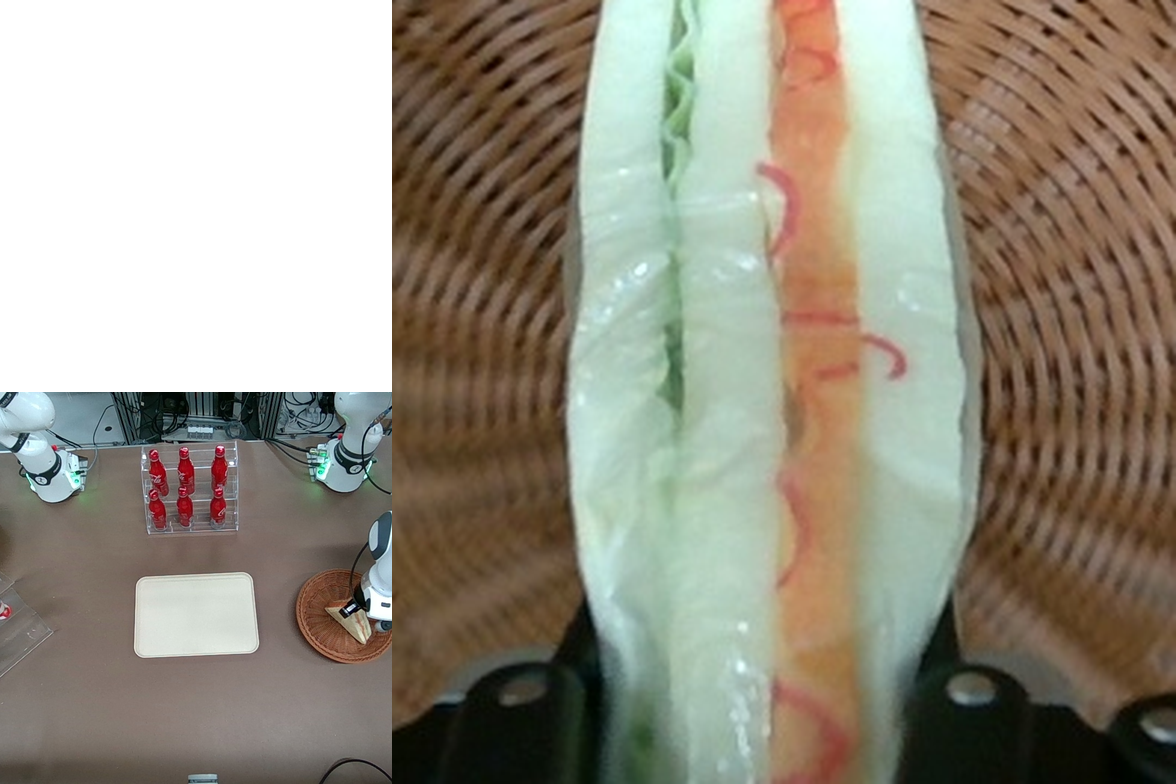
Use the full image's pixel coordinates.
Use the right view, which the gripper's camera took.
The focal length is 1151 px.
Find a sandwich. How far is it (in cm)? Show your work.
Pixel: (771, 394)
Edge pixels: (568, 400), (979, 400)
Apparent span = 979 − 568 = 411 px
Actual span ≈ 5.1 cm
Depth = focal length × actual span / apparent span = 1151 × 5.1 / 411 = 14.3 cm
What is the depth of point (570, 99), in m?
0.238
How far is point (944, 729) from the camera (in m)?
0.110
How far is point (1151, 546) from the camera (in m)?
0.252
